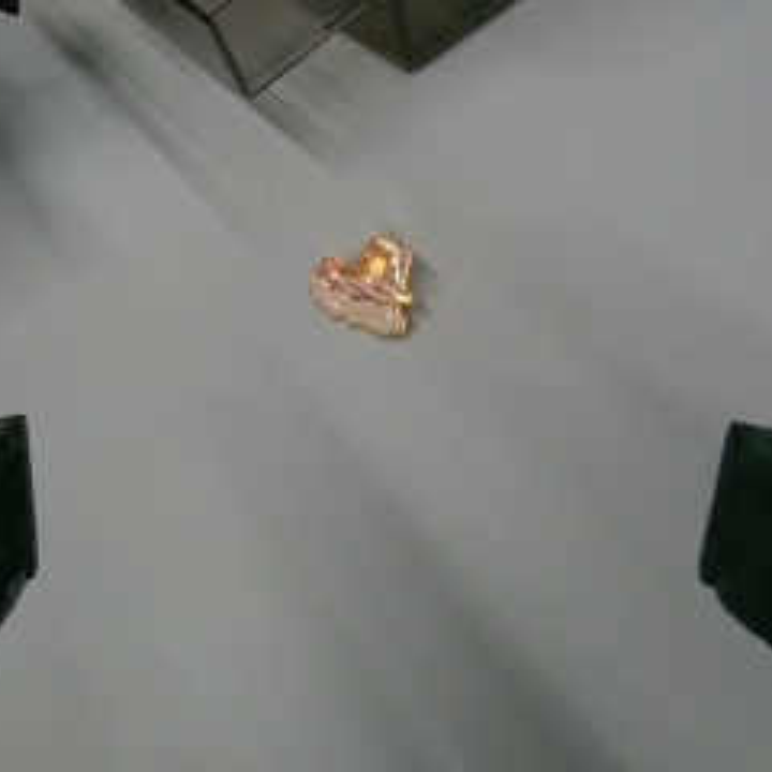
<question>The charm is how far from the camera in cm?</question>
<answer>21.5 cm</answer>
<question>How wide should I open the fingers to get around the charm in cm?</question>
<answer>3.2 cm</answer>
